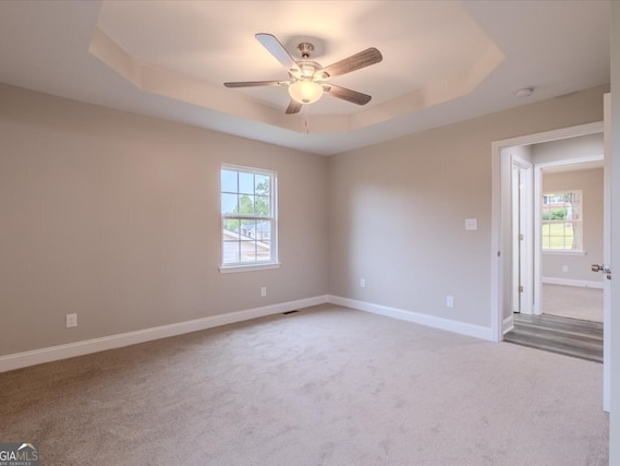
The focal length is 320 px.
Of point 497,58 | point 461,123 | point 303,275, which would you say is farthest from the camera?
point 303,275

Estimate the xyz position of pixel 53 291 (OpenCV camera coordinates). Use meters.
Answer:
(-2.36, 0.54, 3.03)

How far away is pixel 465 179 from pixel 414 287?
4.87 feet

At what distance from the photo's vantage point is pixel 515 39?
2.14 metres

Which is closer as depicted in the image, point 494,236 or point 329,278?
point 494,236

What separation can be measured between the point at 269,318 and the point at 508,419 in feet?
9.89

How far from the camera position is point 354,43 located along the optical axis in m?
2.50

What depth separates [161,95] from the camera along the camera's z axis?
3.01 m

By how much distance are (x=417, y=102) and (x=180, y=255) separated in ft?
10.4

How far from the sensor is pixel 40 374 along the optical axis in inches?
107

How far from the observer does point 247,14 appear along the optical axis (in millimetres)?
2172

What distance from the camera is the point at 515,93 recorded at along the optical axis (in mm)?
2960

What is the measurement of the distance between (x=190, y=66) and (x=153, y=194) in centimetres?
144

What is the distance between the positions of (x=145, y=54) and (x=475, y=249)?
3.74 metres

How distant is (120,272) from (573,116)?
4.70 metres

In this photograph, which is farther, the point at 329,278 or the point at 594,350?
the point at 329,278

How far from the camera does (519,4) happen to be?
5.97ft

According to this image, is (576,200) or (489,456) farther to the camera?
(576,200)

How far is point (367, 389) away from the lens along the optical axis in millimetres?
2409

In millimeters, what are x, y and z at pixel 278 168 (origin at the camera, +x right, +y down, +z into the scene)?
(-457, -940, 4721)

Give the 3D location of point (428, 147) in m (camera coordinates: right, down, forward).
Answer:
(1.50, -1.07, 4.01)

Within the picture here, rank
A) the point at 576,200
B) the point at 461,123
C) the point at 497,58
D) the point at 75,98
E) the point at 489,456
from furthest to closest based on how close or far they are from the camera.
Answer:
the point at 576,200
the point at 461,123
the point at 75,98
the point at 497,58
the point at 489,456

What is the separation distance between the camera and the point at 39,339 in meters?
2.97
